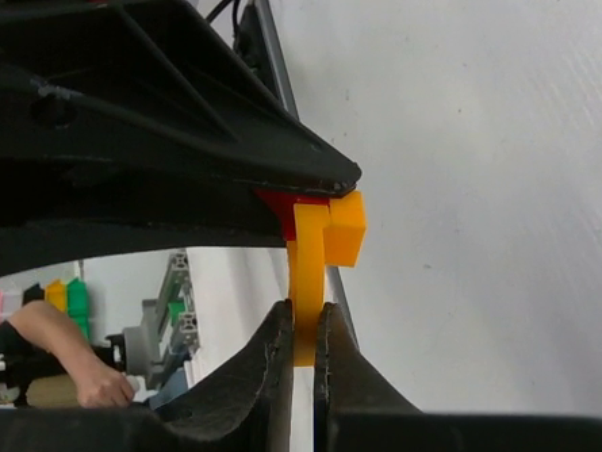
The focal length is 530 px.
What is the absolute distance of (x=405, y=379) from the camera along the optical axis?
35.1cm

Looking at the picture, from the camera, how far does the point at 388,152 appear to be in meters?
0.367

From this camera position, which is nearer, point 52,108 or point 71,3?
point 52,108

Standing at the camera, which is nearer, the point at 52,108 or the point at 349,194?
the point at 52,108

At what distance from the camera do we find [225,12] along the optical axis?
70.8 cm

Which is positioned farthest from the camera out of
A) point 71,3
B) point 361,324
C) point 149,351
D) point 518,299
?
point 149,351

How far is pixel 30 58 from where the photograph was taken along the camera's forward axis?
0.428ft

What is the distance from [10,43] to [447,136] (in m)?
0.240

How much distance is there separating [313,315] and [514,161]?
17.4 centimetres

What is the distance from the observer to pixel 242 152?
0.458 ft

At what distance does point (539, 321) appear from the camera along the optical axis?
247 millimetres

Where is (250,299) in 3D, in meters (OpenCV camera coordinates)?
(-0.061, 0.092, 0.660)

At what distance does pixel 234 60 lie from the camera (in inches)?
6.29

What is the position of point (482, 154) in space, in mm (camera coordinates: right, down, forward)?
(98, -38, 283)

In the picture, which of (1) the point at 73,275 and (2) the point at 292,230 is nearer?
(2) the point at 292,230

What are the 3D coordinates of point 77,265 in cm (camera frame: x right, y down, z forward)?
(-102.3, 18.5, 248.2)

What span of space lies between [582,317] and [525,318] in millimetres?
33

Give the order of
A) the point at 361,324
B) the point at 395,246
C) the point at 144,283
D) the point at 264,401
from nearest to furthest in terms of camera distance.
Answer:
the point at 264,401
the point at 395,246
the point at 361,324
the point at 144,283

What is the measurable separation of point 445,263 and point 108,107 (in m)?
0.235

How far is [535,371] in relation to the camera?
24.9cm

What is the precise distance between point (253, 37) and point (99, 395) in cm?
74.9

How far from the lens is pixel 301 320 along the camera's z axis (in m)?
0.131
